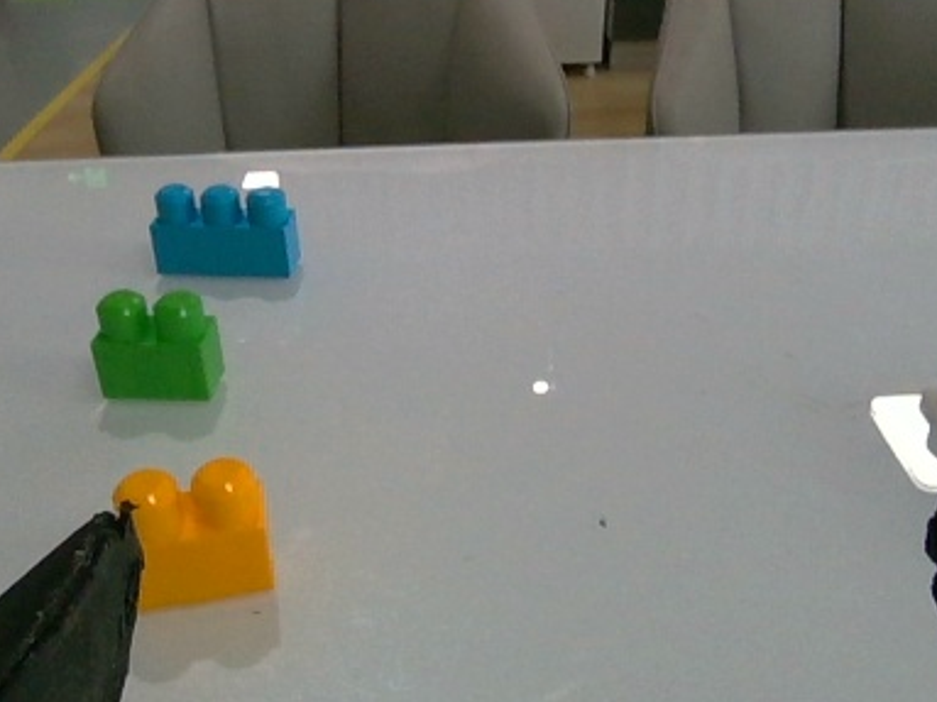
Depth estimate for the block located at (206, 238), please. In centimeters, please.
around 66.6 cm

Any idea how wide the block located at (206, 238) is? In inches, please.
around 2.4 in

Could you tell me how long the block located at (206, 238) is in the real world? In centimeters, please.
around 10.1 cm

